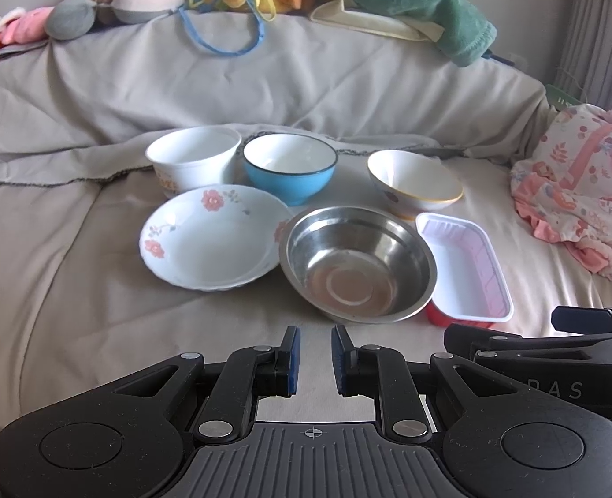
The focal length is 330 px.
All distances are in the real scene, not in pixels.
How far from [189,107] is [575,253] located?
838 mm

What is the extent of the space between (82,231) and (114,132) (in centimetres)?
27.7

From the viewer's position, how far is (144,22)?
489mm

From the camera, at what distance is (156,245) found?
0.367 metres

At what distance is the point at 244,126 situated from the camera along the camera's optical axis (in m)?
0.656

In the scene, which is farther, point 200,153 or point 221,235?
point 200,153

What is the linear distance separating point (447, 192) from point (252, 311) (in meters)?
0.338

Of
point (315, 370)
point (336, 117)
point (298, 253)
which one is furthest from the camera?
point (336, 117)

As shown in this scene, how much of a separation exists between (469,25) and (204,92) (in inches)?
23.09

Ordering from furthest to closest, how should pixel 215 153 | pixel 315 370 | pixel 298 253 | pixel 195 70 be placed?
pixel 195 70 > pixel 215 153 > pixel 298 253 > pixel 315 370

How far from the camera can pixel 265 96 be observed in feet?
2.064

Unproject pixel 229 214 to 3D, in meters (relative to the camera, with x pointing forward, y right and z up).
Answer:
(0.437, -0.104, 0.047)

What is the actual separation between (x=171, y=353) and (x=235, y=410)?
0.873 ft

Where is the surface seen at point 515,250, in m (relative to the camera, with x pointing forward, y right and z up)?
(0.468, 0.349, -0.001)

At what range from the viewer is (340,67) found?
2.028 ft

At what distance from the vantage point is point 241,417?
0.209ft

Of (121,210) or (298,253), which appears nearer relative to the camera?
(298,253)

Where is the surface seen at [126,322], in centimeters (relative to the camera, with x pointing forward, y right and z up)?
(31.5, -19.8, -8.0)

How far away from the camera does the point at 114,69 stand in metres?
0.505

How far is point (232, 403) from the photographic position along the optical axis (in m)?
0.069

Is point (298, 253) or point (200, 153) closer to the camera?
point (298, 253)

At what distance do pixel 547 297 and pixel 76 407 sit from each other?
53.6 cm

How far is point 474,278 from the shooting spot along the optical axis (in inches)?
15.33
